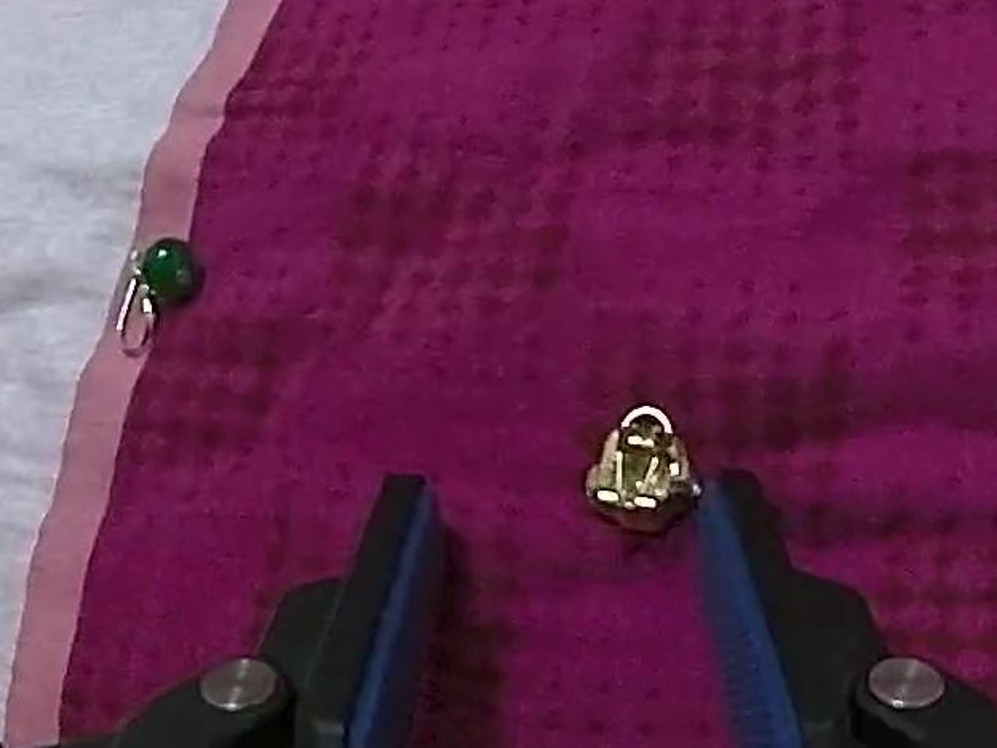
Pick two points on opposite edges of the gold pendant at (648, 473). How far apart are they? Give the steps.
True span ≈ 1.4 cm
Edge pixels: (615, 524), (676, 432)
Apparent span = √((676 - 615)² + (524 - 432)²) = 110 px
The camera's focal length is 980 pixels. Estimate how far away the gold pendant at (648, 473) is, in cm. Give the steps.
Depth = focal length × true span / apparent span = 980 × 1.4 / 110 = 12.5 cm
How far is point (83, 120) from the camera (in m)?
0.176
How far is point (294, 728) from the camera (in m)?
0.073
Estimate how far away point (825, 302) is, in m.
0.123
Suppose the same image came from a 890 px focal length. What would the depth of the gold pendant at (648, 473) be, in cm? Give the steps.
Depth = focal length × true span / apparent span = 890 × 1.4 / 110 = 11.3 cm
